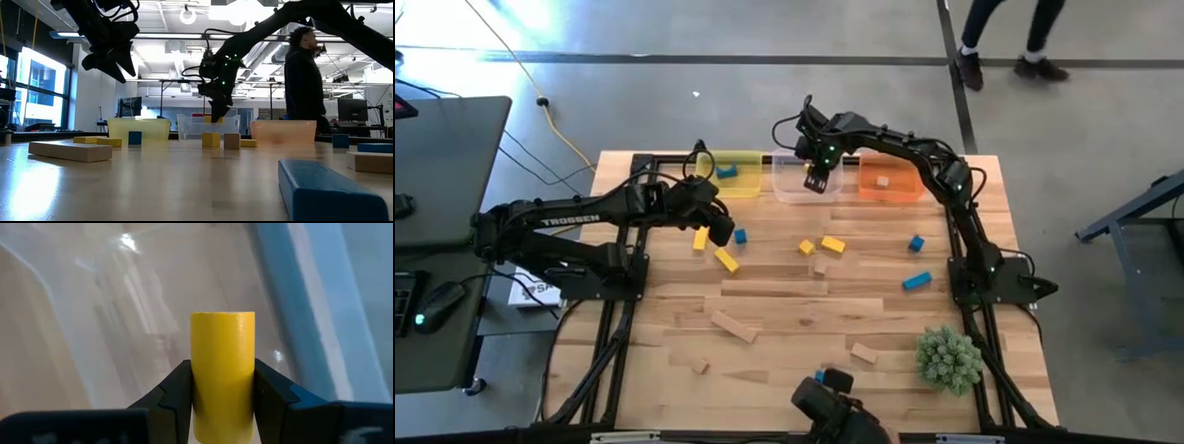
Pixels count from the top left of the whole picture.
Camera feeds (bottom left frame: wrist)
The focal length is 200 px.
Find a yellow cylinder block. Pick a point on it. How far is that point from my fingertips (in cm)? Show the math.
Where the fingertips would meet: at (220, 368), depth: about 10.9 cm
Yellow cylinder block: at (223, 373), depth: about 8.4 cm
Ahead = object depth - fingertip depth = 8.4 - 10.9 = -2.5 cm
Right of the fingertips: about -0.1 cm
Down from the fingertips: about -0.2 cm
Distance = sqrt(ahead^2 + right^2 + down^2) = sqrt((-2.5)^2 + (-0.1)^2 + (-0.2)^2) = 2.5 cm
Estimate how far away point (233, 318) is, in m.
0.08
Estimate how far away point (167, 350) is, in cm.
16.5
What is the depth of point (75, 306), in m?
0.16
